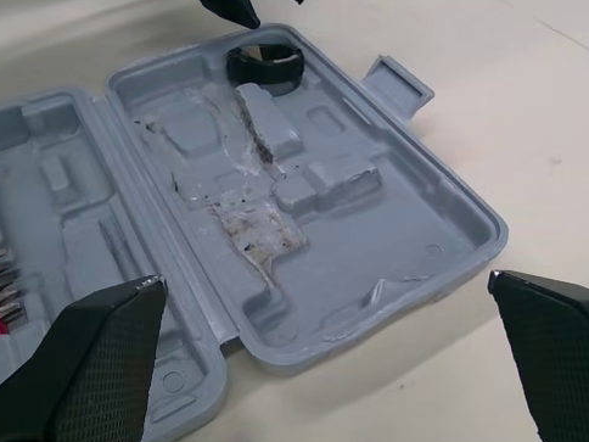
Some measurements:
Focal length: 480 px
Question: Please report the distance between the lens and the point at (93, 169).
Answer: 23.1 centimetres

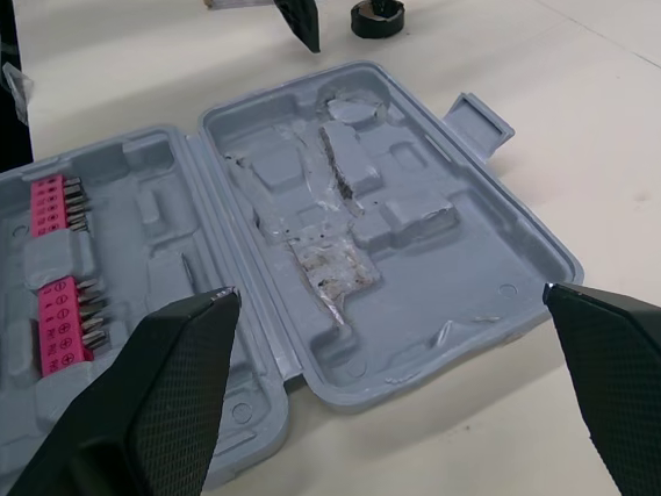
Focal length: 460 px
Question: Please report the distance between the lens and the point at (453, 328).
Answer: 16.6 centimetres

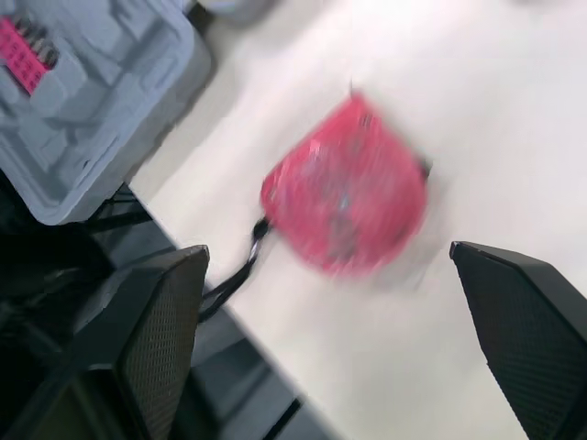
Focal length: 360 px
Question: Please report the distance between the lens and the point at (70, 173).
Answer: 18.2 centimetres

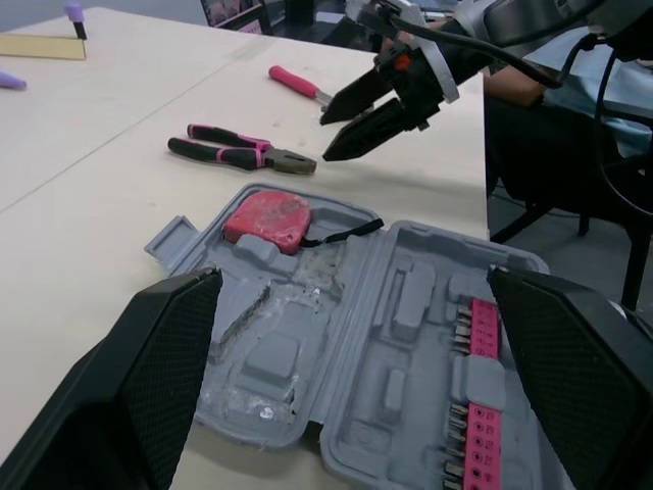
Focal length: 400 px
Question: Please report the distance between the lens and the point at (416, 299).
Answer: 26.2 centimetres

